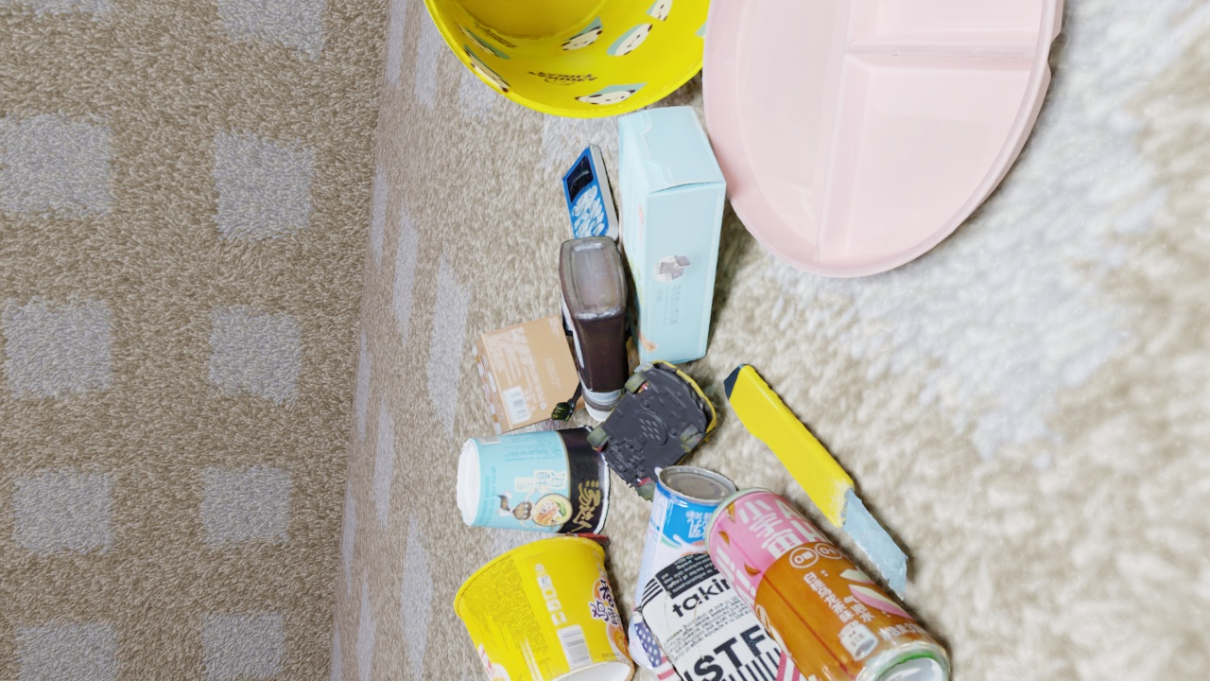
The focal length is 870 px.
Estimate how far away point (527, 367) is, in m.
0.800
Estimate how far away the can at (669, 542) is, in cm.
59.2
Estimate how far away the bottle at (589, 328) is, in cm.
65.3
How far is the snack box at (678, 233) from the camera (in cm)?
58.0
